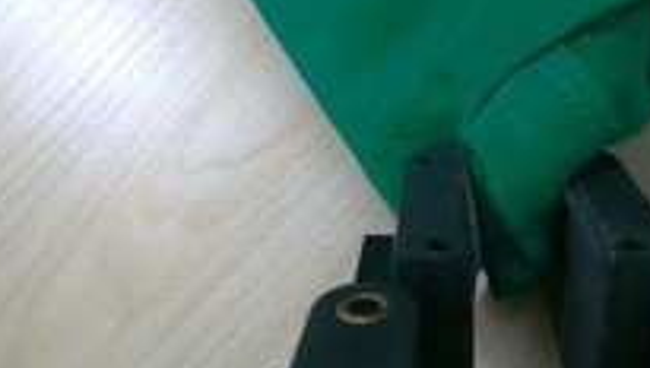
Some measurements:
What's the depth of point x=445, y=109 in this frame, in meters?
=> 0.112 m
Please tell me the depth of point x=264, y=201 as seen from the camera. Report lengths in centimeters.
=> 14.7 cm
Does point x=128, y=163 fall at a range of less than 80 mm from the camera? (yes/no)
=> No
